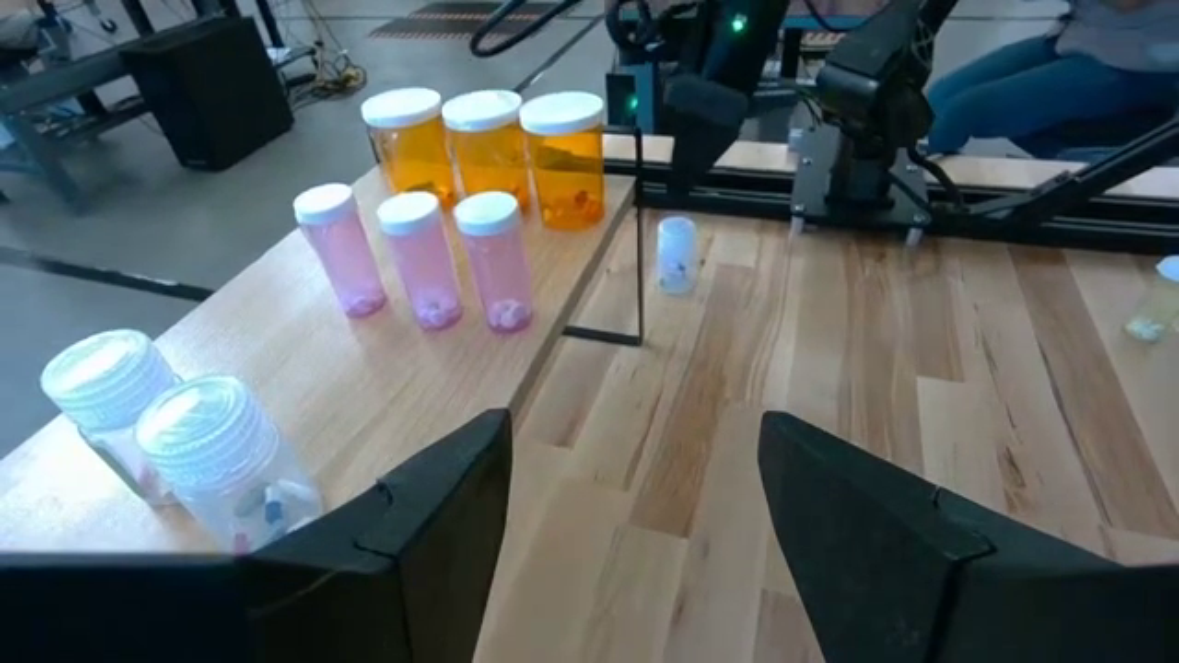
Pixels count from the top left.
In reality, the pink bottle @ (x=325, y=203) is 0.02 m wide.
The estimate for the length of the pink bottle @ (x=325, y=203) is 0.07 m.
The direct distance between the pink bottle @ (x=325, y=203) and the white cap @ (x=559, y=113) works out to 0.13 m.
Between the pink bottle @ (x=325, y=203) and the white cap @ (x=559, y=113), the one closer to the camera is the pink bottle.
